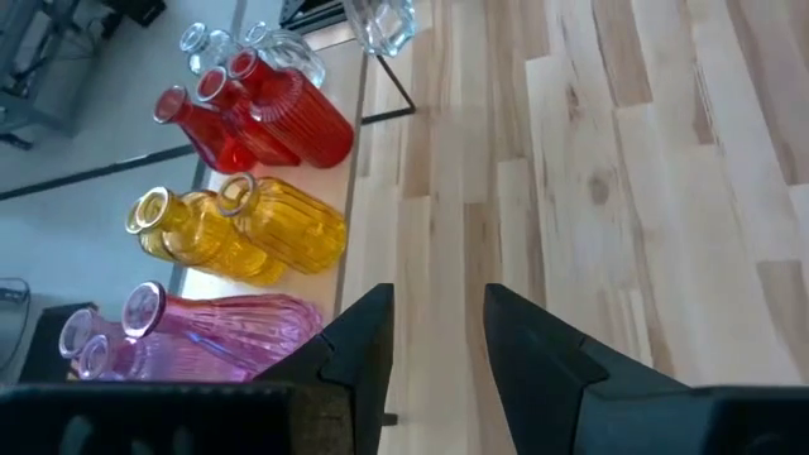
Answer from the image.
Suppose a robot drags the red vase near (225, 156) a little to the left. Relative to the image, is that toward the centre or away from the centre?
Away from the centre
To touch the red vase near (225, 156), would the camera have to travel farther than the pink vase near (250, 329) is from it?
Yes
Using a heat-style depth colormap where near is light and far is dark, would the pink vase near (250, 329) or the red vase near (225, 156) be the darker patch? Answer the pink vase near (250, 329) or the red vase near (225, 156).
The red vase
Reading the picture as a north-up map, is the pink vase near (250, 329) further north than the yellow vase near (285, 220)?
No
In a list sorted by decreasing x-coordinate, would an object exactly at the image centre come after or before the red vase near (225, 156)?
Before
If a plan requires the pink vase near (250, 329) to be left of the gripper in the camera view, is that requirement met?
Yes
